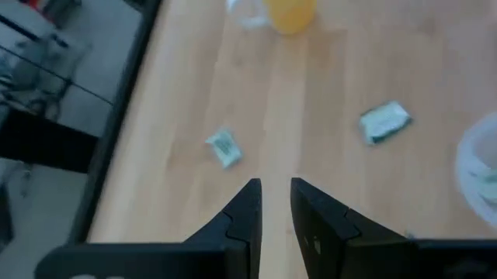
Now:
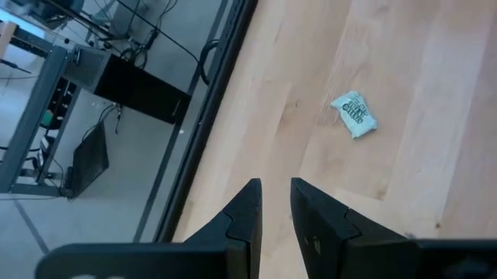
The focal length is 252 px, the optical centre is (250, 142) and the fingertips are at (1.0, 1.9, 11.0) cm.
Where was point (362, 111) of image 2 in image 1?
[229, 144]
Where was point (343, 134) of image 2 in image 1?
[217, 166]
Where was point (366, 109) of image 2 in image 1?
[233, 142]
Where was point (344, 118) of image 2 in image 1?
[217, 152]
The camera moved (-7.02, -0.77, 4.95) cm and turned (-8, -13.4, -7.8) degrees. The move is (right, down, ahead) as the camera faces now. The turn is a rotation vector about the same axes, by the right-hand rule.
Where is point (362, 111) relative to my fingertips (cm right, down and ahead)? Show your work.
Same point in image 1: (229, 144)
Lens distortion: small
Corrected for the turn = (229, 144) rotated by (8, 13.4, 7.8) degrees = (291, 110)
Parallax in x = 291 - 362 = -71 px
Pixels from centre = 291 - 250 = 41 px
Depth = (focal length · move right - pixels from centre · move ahead) / parallax = (252 · (-7.02) - 41 · 4.95) / (-71) = (-1769.04 - 202.95) / (-71) = -1971.99 / (-71) = 27.8 cm
Right of the camera = (x - centre x) · depth / focal length = (362 - 250) · 27.8 / 252 = 12.4 cm
Down from the camera = (y - centre y) · depth / focal length = (111 - 142) · 27.8 / 252 = -3.4 cm
From the fingertips = (right, down, depth) - fingertips = (12.4, -3.4, 27.8) - (1.0, 1.9, 11.0) = (11.4, -5.3, 16.8) cm
Would closing now pinch that exact spot? no
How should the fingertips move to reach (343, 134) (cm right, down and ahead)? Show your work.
Same point in image 1: (217, 166)
Lens distortion: small
Corrected for the turn = (217, 166) rotated by (8, 13.4, 7.8) degrees = (276, 130)
Parallax in x = 276 - 343 = -67 px
Pixels from centre = 276 - 250 = 26 px
Depth = (focal length · move right - pixels from centre · move ahead) / parallax = (252 · (-7.02) - 26 · 4.95) / (-67) = (-1769.04 - 128.7) / (-67) = -1897.74 / (-67) = 28.3 cm
Right of the camera = (x - centre x) · depth / focal length = (343 - 250) · 28.3 / 252 = 10.4 cm
Down from the camera = (y - centre y) · depth / focal length = (134 - 142) · 28.3 / 252 = -0.9 cm
From the fingertips = (right, down, depth) - fingertips = (10.4, -0.9, 28.3) - (1.0, 1.9, 11.0) = (9.4, -2.8, 17.3) cm
Would closing now pinch that exact spot? no
